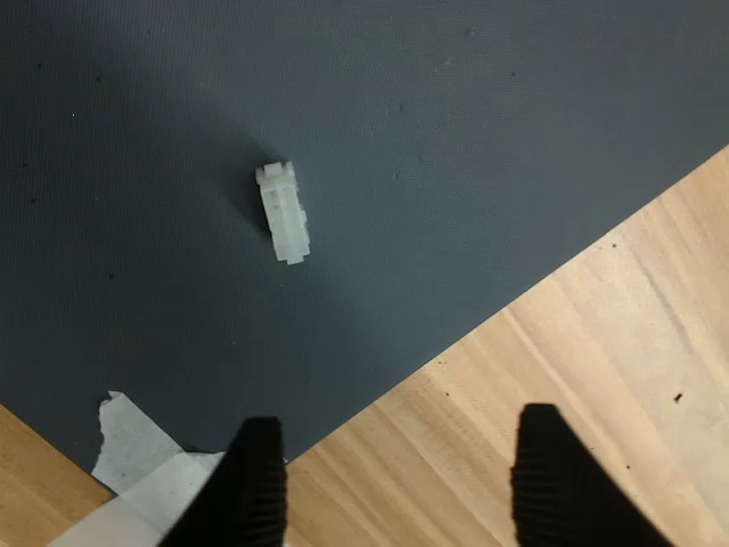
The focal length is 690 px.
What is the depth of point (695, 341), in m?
0.262
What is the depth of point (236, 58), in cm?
20.2
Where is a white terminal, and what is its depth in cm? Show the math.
Position in the image: (275, 177)
Edge pixels: (272, 163), (298, 262)
Size in pixels = √((298 − 272)² + (262 − 163)²) = 102 px
Real size ≈ 3.0 cm
Depth = focal length × real size / size in pixels = 690 × 3.0 / 102 = 20.3 cm
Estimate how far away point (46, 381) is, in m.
0.230
